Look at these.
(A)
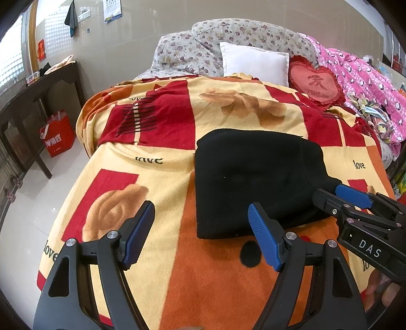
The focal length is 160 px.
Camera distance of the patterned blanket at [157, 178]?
Approximately 239 millimeters
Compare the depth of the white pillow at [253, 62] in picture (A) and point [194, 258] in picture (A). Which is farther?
The white pillow at [253, 62] in picture (A)
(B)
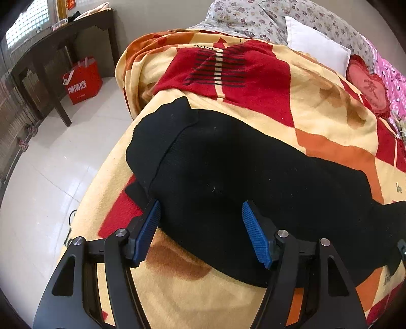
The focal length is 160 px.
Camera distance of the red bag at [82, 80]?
Approximately 905 millimeters
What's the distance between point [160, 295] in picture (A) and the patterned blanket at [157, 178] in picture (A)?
Approximately 171 millimeters
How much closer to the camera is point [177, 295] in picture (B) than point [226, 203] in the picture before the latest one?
64 millimeters
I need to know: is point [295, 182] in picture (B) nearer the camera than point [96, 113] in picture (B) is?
Yes
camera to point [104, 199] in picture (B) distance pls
Approximately 135 millimeters
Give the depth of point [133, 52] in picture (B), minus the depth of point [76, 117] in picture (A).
-982 millimeters
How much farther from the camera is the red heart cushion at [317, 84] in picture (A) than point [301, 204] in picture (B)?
479 millimeters
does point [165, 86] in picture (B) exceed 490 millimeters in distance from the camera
No
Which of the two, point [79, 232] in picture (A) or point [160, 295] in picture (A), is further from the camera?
Point [79, 232] in picture (A)
